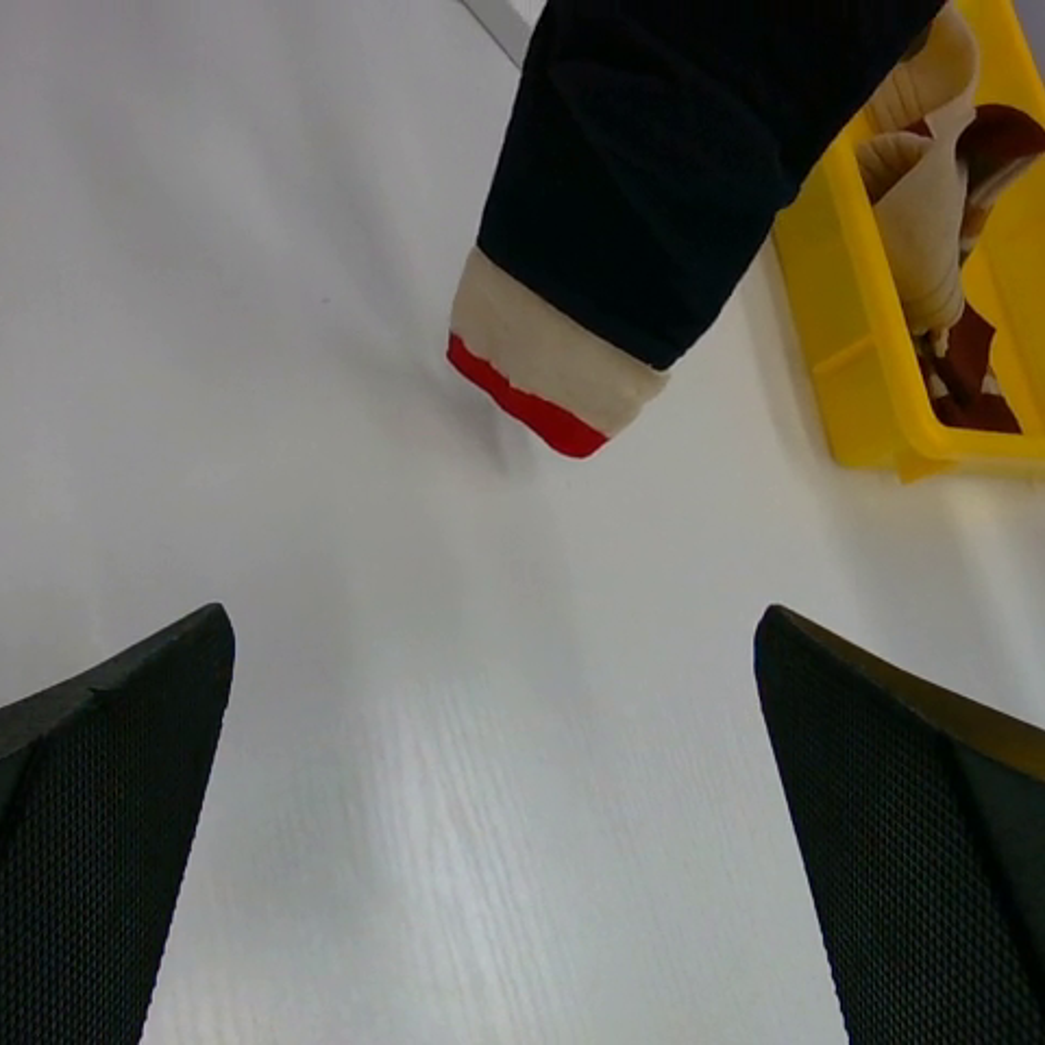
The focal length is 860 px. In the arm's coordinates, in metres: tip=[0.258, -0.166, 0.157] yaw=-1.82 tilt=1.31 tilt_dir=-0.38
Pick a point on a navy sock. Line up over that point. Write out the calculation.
Navy sock: at (684, 153)
Going straight down, the gripper lands at: (292, 747)
Error right in the picture ≈ 0.038 m
Error up in the picture ≈ 0.111 m
Picture right, in the arm's axes = (cos(yaw), sin(yaw)) = (cos(-1.82), sin(-1.82)) = (-0.247, -0.969)
Picture up, in the arm's axes = (-sin(yaw), cos(yaw)) = (0.969, -0.247)
Move = error right × picture right + error up × picture up = 0.038 × (-0.247, -0.969) + 0.111 × (0.969, -0.247) = (0.098, -0.064) m
Goal = tip + move = (0.258, -0.166) + (0.098, -0.064) = (0.356, -0.230) m
Length of the move = √(0.098² + (-0.064)²) = 0.117 m
Lined up to begin with (within 0.02 m)? 0.117 ≥ 0.02, so no
